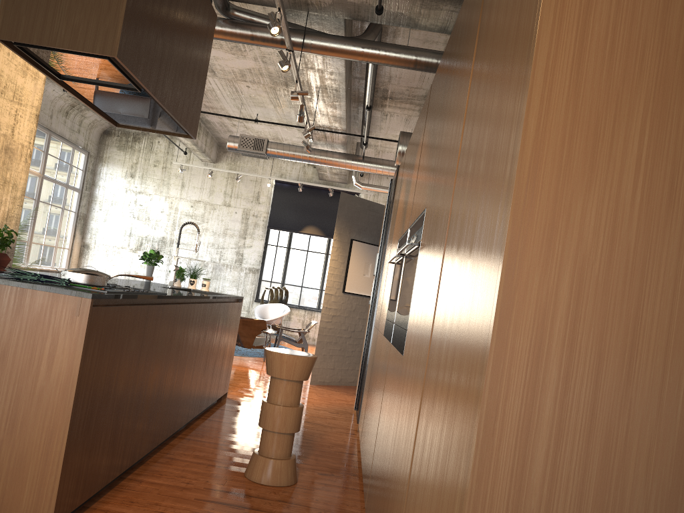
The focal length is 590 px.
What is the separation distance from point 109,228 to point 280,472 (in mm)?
14301

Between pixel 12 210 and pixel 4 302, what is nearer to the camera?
pixel 4 302

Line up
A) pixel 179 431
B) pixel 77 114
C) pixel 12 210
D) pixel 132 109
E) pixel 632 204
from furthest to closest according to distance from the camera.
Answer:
pixel 77 114
pixel 12 210
pixel 179 431
pixel 132 109
pixel 632 204

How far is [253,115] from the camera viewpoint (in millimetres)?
13621

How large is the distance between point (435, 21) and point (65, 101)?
11306 mm

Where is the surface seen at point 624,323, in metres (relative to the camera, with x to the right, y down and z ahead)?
(0.63, 0.11, 1.33)

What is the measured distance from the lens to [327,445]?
5.75 metres

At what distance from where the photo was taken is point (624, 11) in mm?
1360

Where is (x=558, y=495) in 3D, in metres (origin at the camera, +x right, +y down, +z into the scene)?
(0.48, 0.49, 1.32)

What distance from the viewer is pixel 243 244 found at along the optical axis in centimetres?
1689

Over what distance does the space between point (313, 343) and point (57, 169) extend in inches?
319

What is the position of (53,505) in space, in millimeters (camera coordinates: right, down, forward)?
(-1449, 1155, 2976)

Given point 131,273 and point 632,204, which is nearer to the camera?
point 632,204

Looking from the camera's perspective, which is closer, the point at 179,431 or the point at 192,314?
the point at 192,314

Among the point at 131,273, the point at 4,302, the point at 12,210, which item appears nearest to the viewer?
the point at 4,302

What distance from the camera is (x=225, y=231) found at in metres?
16.9

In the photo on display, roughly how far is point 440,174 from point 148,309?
220cm

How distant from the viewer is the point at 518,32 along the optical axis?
157 cm

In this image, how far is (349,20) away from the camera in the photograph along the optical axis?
7.56m

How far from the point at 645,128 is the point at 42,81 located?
7.57m

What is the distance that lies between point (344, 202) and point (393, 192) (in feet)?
9.59

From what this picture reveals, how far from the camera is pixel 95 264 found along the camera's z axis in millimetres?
16906

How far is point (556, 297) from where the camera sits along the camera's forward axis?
134 cm
